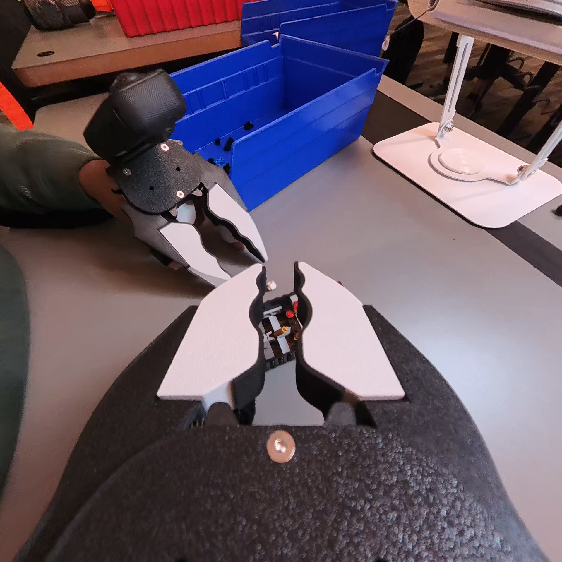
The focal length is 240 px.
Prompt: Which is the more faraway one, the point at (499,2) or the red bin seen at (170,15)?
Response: red bin seen at (170,15)

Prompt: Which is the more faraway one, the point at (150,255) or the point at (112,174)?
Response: point at (150,255)

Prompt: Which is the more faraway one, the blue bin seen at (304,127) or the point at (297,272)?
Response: blue bin seen at (304,127)

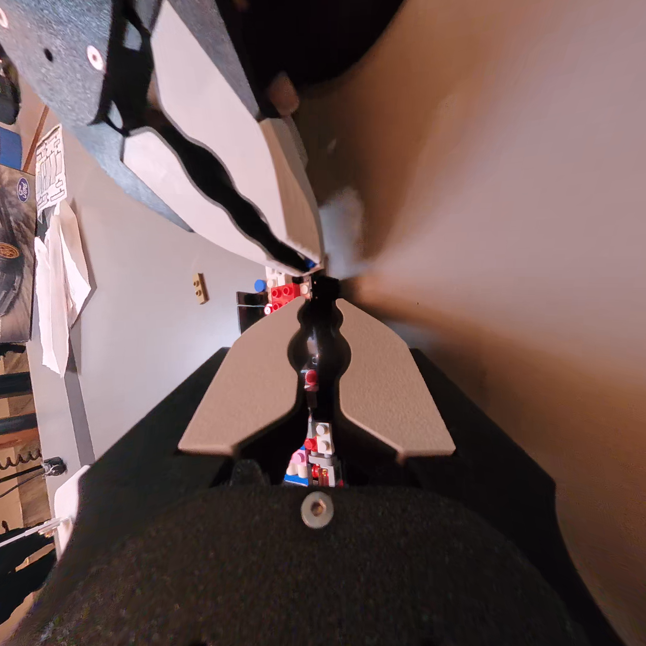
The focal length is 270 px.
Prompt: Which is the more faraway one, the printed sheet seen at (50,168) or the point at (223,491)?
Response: printed sheet seen at (50,168)

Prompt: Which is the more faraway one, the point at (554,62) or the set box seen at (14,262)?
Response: set box seen at (14,262)

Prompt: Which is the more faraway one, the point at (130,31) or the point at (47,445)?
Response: point at (47,445)

